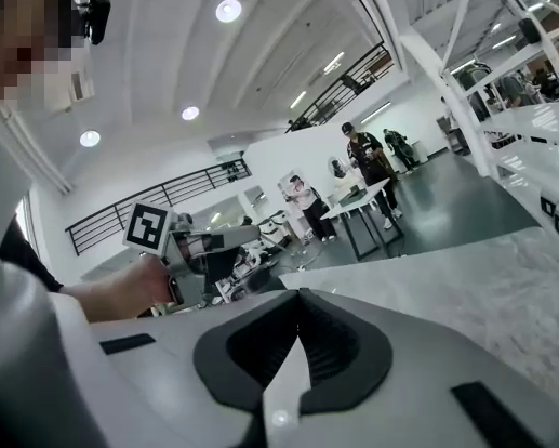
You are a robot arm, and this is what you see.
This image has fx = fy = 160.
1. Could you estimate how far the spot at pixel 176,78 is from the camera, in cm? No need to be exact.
The camera is 346 cm from the spot at pixel 176,78.
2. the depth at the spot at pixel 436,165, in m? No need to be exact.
Roughly 2.81 m from the viewpoint.
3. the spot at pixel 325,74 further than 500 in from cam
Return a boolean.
False
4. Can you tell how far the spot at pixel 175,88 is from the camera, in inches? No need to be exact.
Looks like 149 in.
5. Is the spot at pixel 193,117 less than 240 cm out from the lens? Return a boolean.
False
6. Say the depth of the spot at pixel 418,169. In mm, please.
It's about 3451 mm away.
